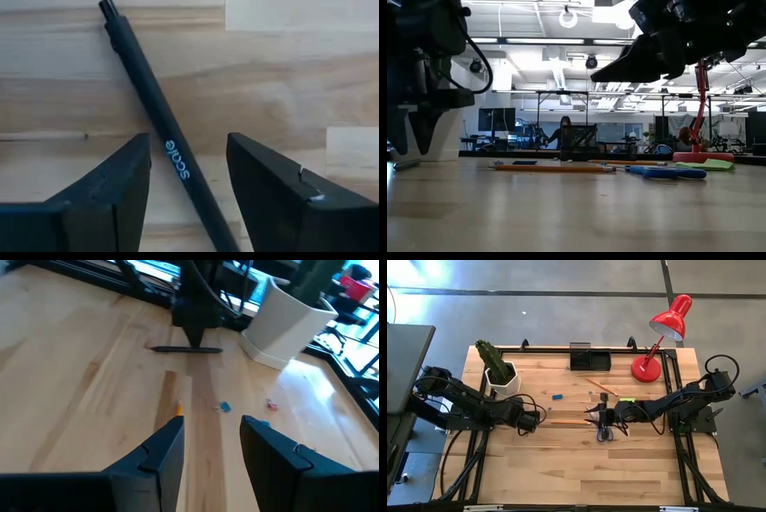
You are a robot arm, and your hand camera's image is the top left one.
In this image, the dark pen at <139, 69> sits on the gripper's left.
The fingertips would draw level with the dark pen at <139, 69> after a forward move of 1.9 centimetres.
